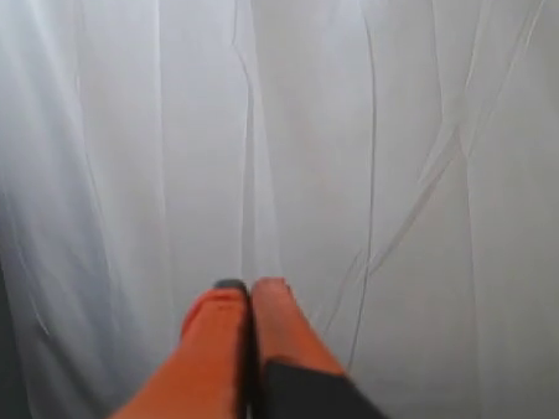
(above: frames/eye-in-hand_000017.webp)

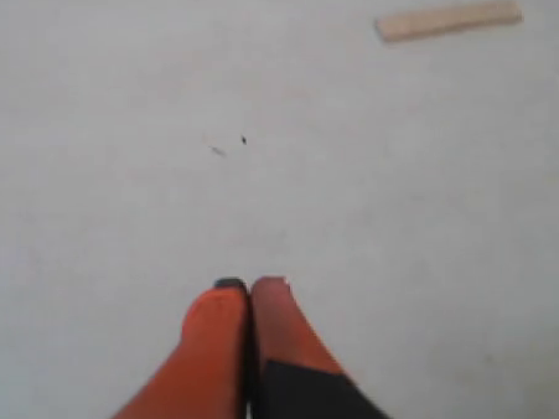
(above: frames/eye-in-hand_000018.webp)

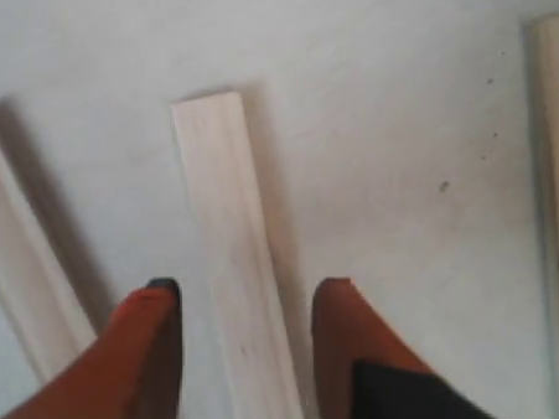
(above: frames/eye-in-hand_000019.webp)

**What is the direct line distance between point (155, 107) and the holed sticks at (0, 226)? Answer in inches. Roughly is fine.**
Close to 2 inches.

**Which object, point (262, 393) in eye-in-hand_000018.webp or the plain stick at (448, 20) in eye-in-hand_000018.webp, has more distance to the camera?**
Probably the plain stick at (448, 20) in eye-in-hand_000018.webp.

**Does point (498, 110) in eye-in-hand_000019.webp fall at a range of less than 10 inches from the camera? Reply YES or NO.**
YES

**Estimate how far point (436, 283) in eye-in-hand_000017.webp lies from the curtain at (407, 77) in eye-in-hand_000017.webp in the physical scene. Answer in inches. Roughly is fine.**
roughly 11 inches

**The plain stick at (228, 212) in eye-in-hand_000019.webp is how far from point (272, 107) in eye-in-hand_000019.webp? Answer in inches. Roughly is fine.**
1 inch

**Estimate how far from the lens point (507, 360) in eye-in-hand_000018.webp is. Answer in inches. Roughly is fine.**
Maybe 14 inches.

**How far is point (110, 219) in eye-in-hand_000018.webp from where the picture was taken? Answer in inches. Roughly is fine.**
Roughly 13 inches from the viewpoint.

